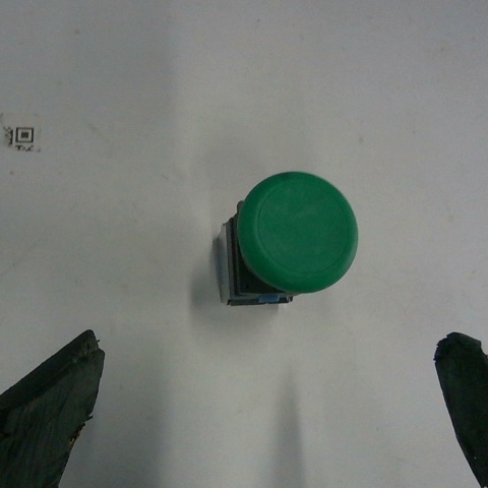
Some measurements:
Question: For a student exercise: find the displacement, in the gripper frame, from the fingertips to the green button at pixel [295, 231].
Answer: Right: 0.9 cm, up: 1.7 cm, forward: 2.9 cm

